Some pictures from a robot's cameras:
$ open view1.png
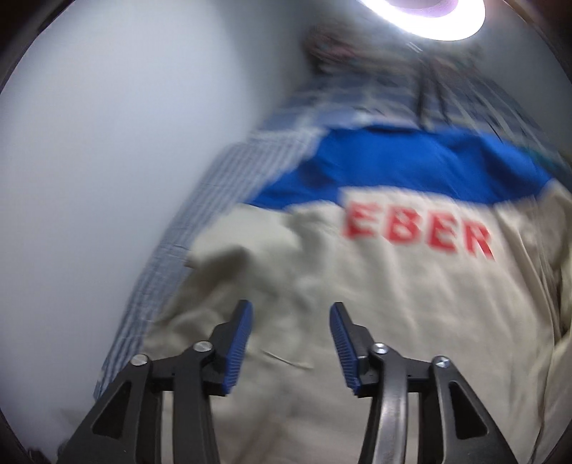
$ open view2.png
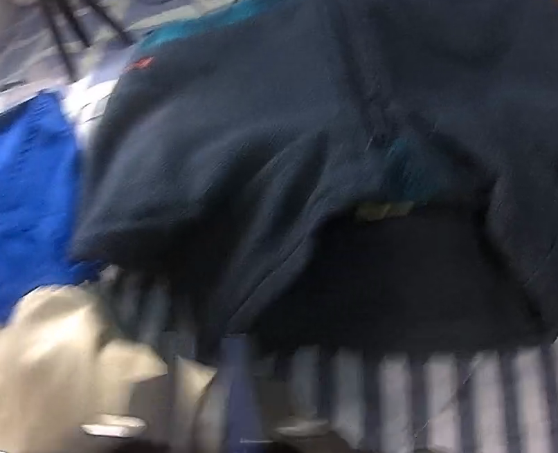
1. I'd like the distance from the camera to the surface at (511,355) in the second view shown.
16.9 centimeters
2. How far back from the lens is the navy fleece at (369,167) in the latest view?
17.2 centimeters
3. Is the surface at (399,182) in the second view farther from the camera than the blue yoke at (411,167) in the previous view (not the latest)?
no
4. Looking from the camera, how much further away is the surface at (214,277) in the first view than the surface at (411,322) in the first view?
8.8 centimeters
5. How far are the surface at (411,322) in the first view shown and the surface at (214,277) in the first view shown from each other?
20.7 centimeters
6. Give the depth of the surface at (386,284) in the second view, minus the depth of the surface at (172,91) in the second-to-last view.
-16.1 centimeters
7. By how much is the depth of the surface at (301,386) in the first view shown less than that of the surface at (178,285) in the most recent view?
4.9 centimeters
